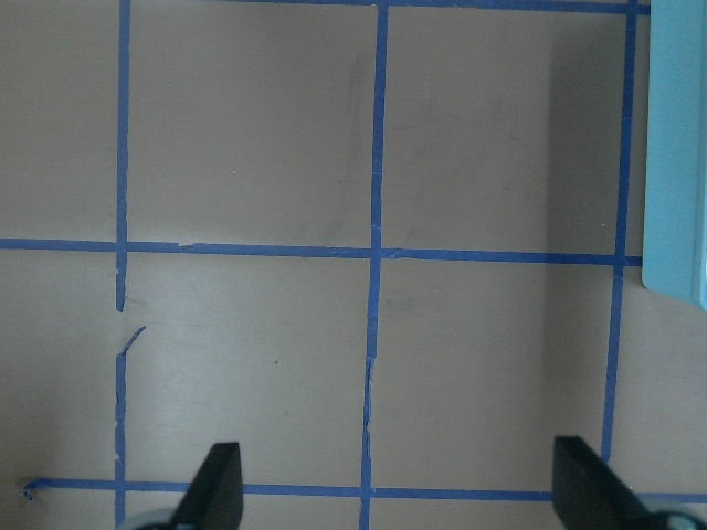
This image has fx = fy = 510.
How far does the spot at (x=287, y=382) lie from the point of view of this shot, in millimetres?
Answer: ~508mm.
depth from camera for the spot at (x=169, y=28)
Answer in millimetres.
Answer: ~485mm.
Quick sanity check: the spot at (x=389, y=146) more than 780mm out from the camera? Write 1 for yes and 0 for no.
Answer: 0
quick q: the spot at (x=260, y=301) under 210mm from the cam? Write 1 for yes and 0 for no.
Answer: 0
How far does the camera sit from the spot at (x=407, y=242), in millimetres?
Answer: ~500mm.
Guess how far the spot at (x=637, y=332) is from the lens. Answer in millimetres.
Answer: ~507mm.
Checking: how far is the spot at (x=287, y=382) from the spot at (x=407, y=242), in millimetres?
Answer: ~181mm.
